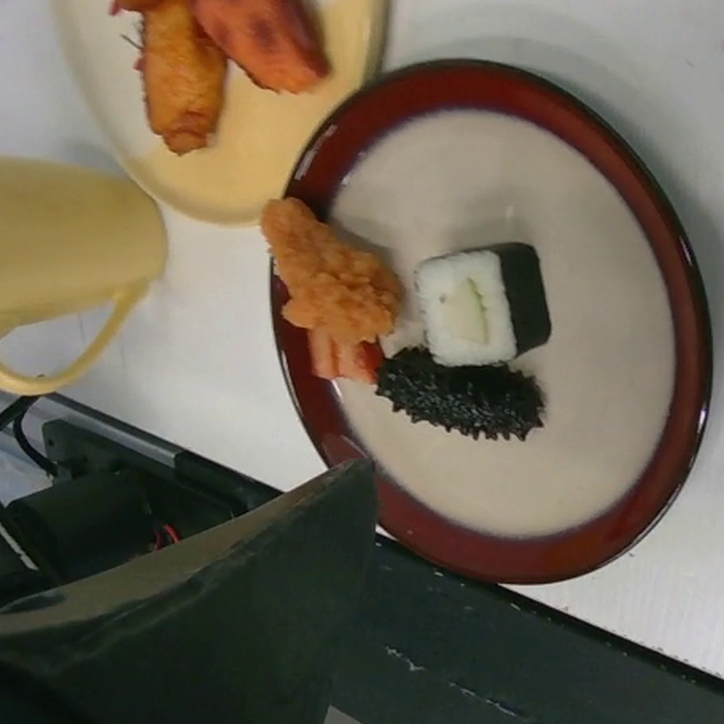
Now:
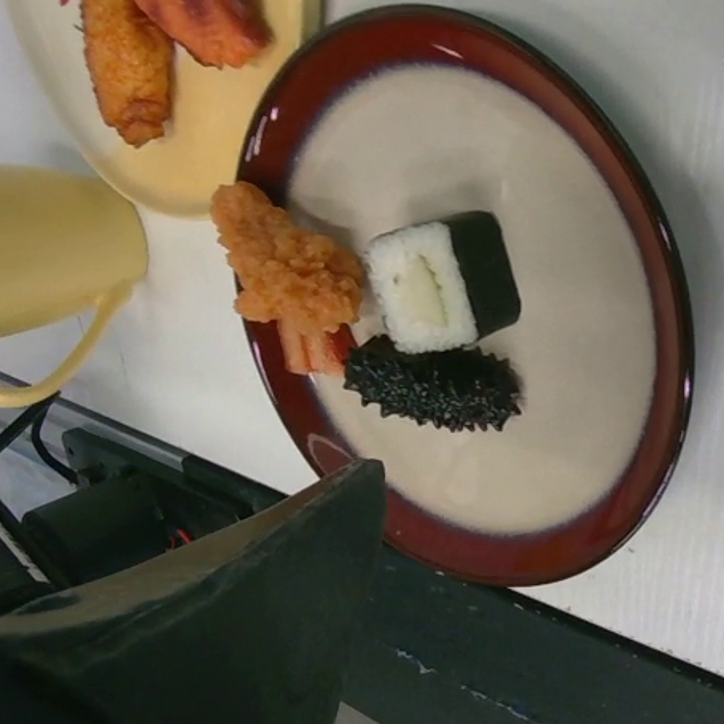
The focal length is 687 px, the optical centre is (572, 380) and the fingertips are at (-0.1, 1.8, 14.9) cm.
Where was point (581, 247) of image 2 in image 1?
[612, 280]
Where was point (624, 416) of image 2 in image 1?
[640, 431]
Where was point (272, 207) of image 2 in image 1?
[318, 223]
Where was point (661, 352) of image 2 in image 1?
[680, 376]
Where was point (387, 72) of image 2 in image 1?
[443, 113]
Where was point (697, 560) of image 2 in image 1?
[694, 565]
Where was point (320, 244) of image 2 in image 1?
[367, 260]
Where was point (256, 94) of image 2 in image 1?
[313, 121]
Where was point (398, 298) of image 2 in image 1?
[442, 315]
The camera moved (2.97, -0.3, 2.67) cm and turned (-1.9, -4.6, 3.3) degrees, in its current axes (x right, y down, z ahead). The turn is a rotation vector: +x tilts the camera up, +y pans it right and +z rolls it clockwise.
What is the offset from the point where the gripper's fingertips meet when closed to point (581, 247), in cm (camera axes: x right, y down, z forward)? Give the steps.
Match in image 1: (612, 280)
Lens distortion: small
Without the rotation = (612, 280) rotated by (1.9, 4.6, -3.3) degrees = (661, 252)
Disparity in x = 661 - 581 = 80 px
Pixels from centre = 661 - 572 = 89 px
Depth = (focal length · move right - pixels from centre · move ahead) / disparity = (687 · 2.97 - 89 · 2.67) / 80 = (2040.39 - 237.63) / 80 = 1802.76 / 80 = 22.5 cm
Right of the camera = (x - centre x) · depth / focal length = (581 - 572) · 22.5 / 687 = 0.3 cm
Down from the camera = (y - centre y) · depth / focal length = (247 - 380) · 22.5 / 687 = -4.4 cm
Offset = (right, down, depth) - fingertips = (0.3, -4.4, 22.5) - (-0.1, 1.8, 14.9) = (0.4, -6.2, 7.6) cm
If I closed now, would that point be between the fingertips? no
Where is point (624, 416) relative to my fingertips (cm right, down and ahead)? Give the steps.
Match in image 1: (640, 431)
Lens distortion: small
Without the rotation = (640, 431) rotated by (1.9, 4.6, -3.3) degrees = (698, 403)
Disparity in x = 698 - 624 = 74 px
Pixels from centre = 698 - 572 = 126 px
Depth = (focal length · move right - pixels from centre · move ahead) / disparity = (687 · 2.97 - 126 · 2.67) / 74 = (2040.39 - 336.42) / 74 = 1703.97 / 74 = 23.0 cm
Right of the camera = (x - centre x) · depth / focal length = (624 - 572) · 23.0 / 687 = 1.7 cm
Down from the camera = (y - centre y) · depth / focal length = (416 - 380) · 23.0 / 687 = 1.2 cm
Offset = (right, down, depth) - fingertips = (1.7, 1.2, 23.0) - (-0.1, 1.8, 14.9) = (1.8, -0.6, 8.1) cm
If I closed now, would that point be between the fingertips? no
